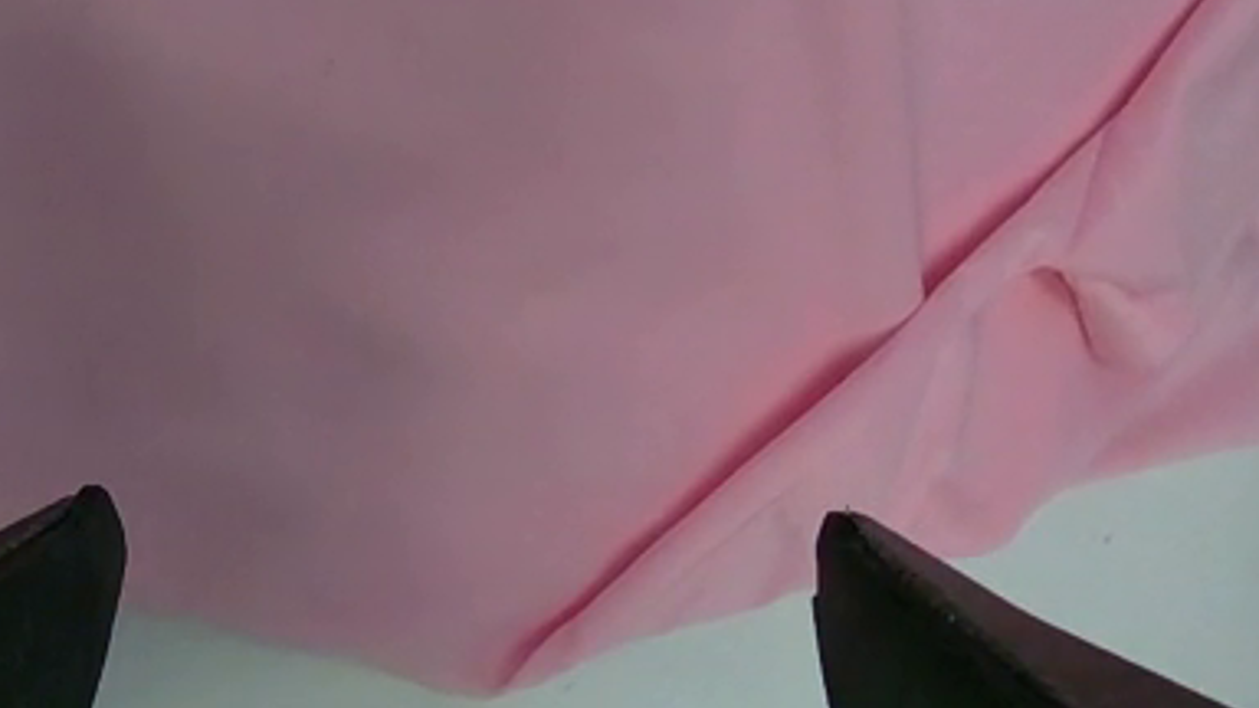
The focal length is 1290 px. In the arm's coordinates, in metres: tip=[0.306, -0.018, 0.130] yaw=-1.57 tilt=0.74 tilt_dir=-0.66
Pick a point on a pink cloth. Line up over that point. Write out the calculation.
Pink cloth: pixel (499, 96)
Going straight down, the gripper lands at: (185, 299)
Error right in the image ≈ 0.067 m
Error up in the image ≈ 0.036 m
Image right, in the arm's axes = (cos(yaw), sin(yaw)) = (cos(-1.57), sin(-1.57)) = (0.001, -1.000)
Image up, in the arm's axes = (-sin(yaw), cos(yaw)) = (1.000, 0.001)
Move = error right × image right + error up × image up = 0.067 × (0.001, -1.000) + 0.036 × (1.000, 0.001) = (0.036, -0.067) m
Goal = tip + move = (0.306, -0.018) + (0.036, -0.067) = (0.342, -0.085) m
Length of the move = √(0.036² + (-0.067)²) = 0.076 m
Already lined up (within 0.02 m)? 0.076 ≥ 0.02, so no
